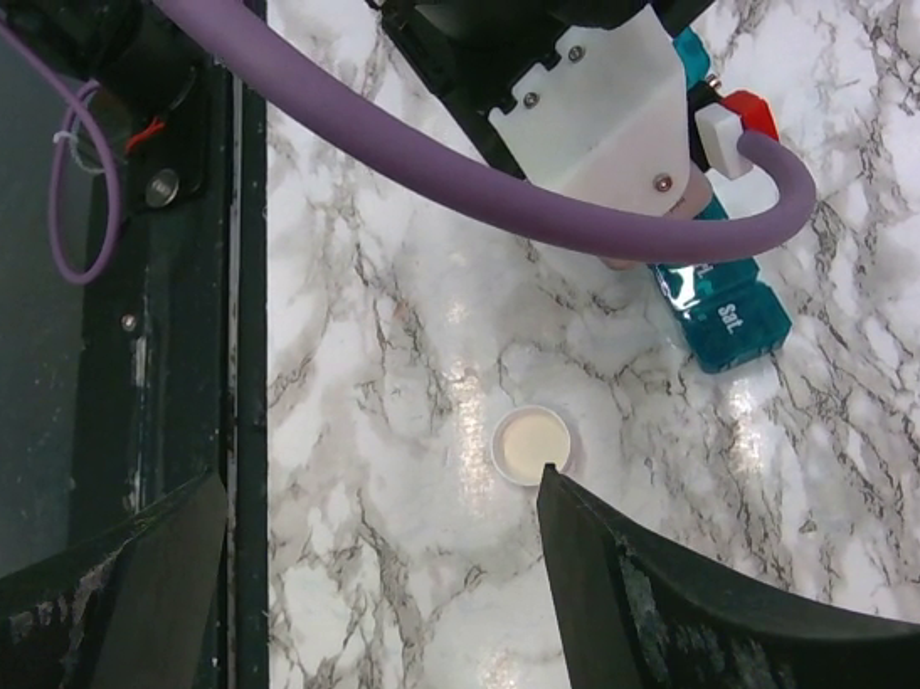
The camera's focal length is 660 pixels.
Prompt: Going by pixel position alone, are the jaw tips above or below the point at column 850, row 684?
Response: Above

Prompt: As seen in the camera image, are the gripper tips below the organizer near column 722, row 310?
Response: Yes

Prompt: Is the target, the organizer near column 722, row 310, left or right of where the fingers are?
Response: Right

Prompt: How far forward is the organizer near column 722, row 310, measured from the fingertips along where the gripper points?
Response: 13.8 cm

